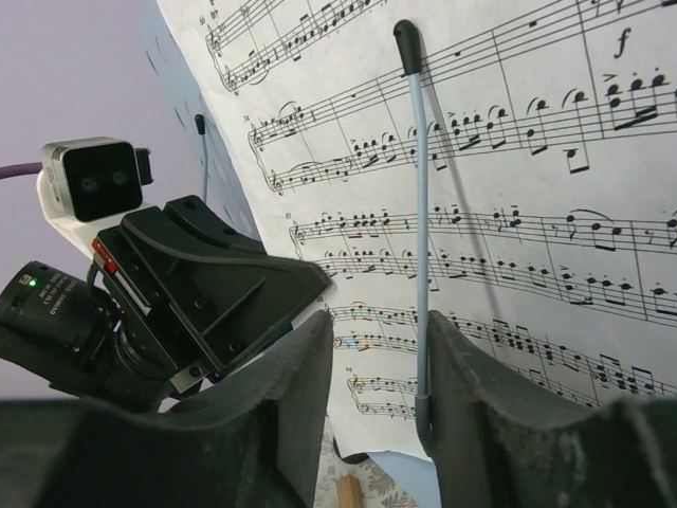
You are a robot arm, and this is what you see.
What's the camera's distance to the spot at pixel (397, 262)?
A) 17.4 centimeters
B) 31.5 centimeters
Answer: A
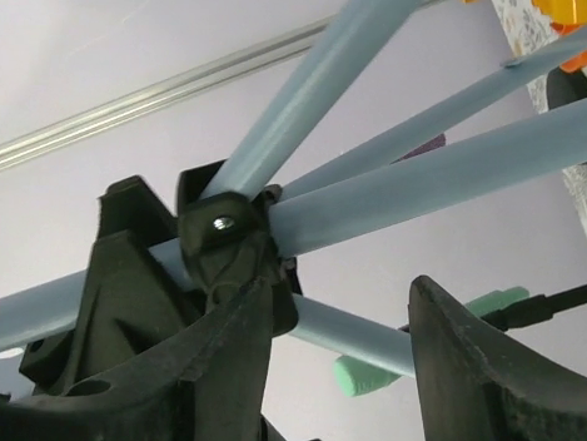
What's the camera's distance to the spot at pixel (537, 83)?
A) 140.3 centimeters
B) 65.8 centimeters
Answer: B
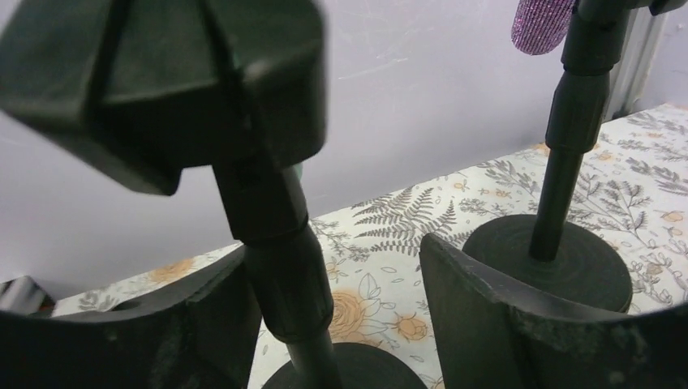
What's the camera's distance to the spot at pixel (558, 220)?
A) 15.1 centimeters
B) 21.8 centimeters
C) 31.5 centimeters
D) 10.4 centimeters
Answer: B
